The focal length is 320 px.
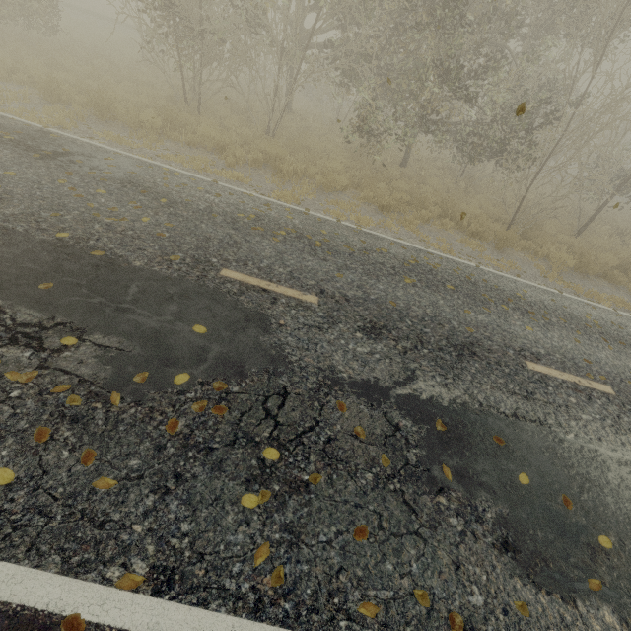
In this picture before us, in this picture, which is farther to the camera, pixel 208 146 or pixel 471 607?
pixel 208 146

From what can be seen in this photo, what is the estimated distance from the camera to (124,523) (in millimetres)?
2303

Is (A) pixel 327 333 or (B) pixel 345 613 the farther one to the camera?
(A) pixel 327 333

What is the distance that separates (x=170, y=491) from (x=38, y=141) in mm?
7873

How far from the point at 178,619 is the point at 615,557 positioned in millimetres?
3943

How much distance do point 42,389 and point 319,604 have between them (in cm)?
289

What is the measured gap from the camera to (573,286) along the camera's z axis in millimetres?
8773

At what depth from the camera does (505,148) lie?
11.4 meters

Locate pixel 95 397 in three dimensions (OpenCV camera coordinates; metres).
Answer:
(-2.01, 0.75, 2.88)

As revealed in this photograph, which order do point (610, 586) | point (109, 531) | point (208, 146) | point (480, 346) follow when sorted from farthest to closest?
point (208, 146)
point (480, 346)
point (610, 586)
point (109, 531)

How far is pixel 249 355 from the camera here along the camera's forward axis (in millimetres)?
3676

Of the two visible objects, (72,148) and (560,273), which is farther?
(560,273)

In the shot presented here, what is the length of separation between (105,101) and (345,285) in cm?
915

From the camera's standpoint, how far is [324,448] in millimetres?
3098

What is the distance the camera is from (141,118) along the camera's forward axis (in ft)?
29.0

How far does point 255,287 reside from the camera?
4645 mm

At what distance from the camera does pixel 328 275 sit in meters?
5.46

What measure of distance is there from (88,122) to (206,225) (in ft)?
21.2

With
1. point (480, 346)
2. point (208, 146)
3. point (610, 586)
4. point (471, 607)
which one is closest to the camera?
point (471, 607)

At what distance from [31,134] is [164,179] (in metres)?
2.99

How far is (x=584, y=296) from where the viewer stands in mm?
8617

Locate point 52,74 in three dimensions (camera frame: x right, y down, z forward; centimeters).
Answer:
(-863, -792, 1036)

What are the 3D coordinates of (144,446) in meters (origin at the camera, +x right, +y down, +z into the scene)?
(-1.46, 1.12, 2.70)
